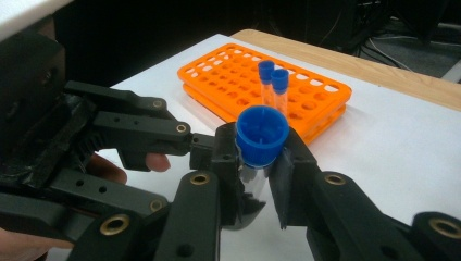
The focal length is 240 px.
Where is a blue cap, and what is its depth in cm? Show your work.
Position in the image: (278, 75)
Edges: (279, 69), (279, 94)
Span in pixels = 94 - 69 = 25 px
Real span ≈ 2.2 cm
Depth = focal length × real span / span in pixels = 240 × 2.2 / 25 = 21.1 cm
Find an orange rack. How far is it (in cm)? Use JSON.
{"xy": [220, 77], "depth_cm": 35.7}
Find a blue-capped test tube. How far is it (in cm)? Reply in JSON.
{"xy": [266, 65], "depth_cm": 22.5}
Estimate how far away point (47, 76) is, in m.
0.112
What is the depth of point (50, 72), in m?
0.114
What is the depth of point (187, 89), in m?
0.395
